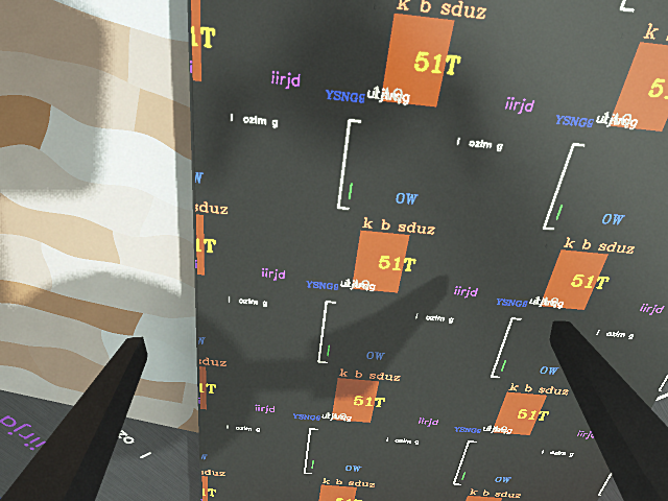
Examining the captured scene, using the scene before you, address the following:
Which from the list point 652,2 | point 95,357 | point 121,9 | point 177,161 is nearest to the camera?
point 652,2

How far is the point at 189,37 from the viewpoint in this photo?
0.414 feet

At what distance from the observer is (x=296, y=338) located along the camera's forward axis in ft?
0.562

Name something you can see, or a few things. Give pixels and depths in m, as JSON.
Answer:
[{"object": "book", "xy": [422, 241], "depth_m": 0.153}]

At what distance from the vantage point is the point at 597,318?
0.546 feet

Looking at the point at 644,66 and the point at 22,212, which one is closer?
the point at 644,66

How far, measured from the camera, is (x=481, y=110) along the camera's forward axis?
0.438ft

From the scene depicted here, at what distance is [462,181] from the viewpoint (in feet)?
0.470

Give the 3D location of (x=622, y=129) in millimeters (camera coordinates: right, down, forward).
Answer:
(67, -28, 136)

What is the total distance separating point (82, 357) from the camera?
0.203 metres

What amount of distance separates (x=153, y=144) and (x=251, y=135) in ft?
0.124

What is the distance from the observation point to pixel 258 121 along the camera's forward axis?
0.135 m

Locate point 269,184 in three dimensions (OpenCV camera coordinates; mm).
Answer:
(-16, -16, 144)

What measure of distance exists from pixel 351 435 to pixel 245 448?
3.6cm

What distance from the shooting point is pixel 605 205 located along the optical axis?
14.6 cm

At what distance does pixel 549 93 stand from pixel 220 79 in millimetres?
74

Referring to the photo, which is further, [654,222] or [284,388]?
[284,388]

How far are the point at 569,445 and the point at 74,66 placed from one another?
0.622 ft
